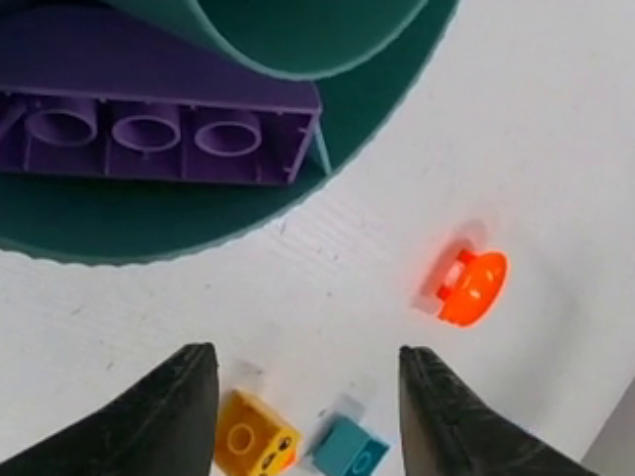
Next: pixel column 615, row 88 or pixel column 337, row 296, which is closer to the camera?
=> Pixel column 337, row 296
depth of pixel column 65, row 464
A rough figure will do.
=> 9 cm
What's the z-distance of pixel column 201, row 410 from the camera? A rough figure will do.
=> 14 cm
Along the viewing direction, how far away is pixel column 21, row 29? A rough figure will do.
=> 14 cm
please estimate depth for pixel column 429, row 136
A rough figure will do.
=> 37 cm
Could you estimate how far pixel column 27, row 389 is from the camera? A rough figure will do.
=> 27 cm
